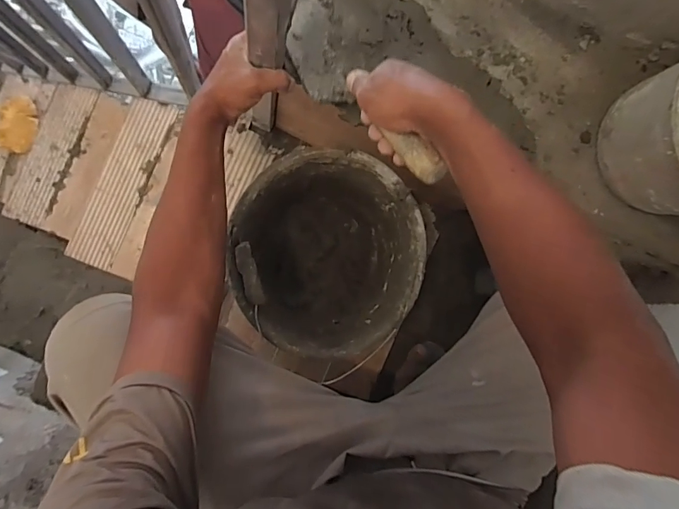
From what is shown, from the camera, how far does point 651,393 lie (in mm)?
248

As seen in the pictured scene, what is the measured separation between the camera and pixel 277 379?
0.532 m

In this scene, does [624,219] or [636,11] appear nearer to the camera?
[636,11]

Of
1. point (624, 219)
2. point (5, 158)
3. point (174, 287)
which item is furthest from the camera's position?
point (5, 158)

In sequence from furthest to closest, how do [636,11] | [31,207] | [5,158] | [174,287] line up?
[5,158], [31,207], [636,11], [174,287]

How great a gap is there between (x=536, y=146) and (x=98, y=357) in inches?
24.15

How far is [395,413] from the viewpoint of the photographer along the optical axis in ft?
1.818

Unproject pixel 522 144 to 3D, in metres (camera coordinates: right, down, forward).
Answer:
(0.254, -0.152, 0.601)

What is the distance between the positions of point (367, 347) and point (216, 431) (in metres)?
0.236

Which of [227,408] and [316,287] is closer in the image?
[227,408]

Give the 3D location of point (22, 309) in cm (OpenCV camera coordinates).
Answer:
(-87.3, 15.1, 115.0)

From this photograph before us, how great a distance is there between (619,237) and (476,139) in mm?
471

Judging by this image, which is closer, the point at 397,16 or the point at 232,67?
the point at 232,67

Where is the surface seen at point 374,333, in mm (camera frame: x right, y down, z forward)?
(49, 113, 607)

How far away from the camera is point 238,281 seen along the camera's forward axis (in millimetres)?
568

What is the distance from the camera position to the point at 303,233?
2.478ft

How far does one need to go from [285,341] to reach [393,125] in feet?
1.068

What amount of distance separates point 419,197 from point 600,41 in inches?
13.96

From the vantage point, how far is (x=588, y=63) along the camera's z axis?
626mm

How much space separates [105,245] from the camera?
966mm

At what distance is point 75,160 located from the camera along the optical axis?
1.130m

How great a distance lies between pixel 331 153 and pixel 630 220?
18.08 inches

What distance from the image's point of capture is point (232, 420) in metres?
0.458
